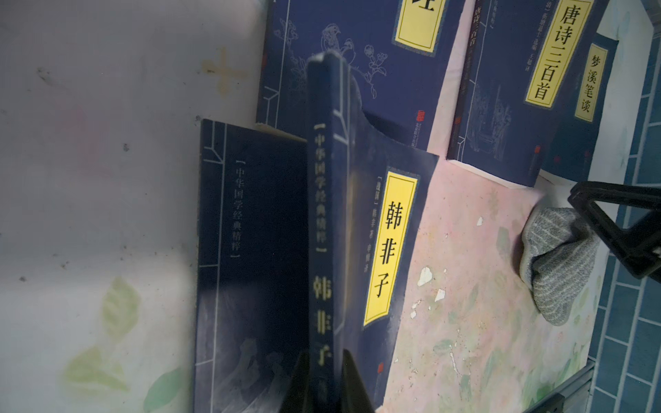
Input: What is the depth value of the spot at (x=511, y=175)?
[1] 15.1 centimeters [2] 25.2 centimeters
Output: 2
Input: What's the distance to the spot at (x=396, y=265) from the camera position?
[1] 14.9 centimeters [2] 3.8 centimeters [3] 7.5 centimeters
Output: 1
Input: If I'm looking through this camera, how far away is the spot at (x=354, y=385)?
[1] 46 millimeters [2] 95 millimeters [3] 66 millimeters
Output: 3
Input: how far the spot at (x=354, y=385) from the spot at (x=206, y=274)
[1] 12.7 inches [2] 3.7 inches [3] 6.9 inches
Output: 2
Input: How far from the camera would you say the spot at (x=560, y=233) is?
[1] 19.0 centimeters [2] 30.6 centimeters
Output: 2
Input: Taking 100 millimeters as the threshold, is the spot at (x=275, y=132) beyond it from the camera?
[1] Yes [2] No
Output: 1
